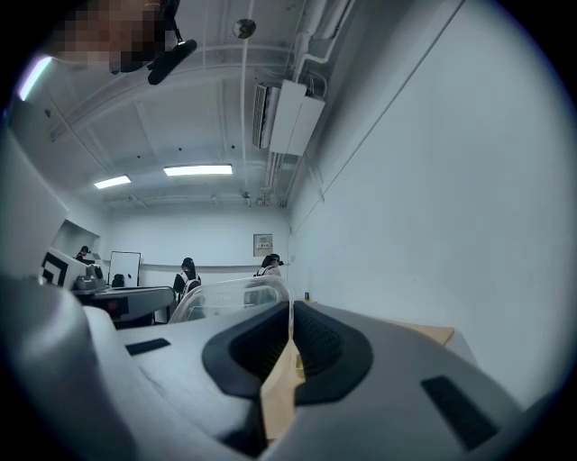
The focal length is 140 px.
Q: Which is further off, the big light located at 196,168 or the spot at pixel 407,195? Tell me briefly.
A: Farther: the big light located at 196,168
Q: Tell me the distance between the camera and the spot at pixel 222,216. Tell me briefly.
A: About 334 cm.
Q: Any idea how far the big light located at 196,168 is from the spot at pixel 261,249? Tell me briefly.
A: I get 225 cm.
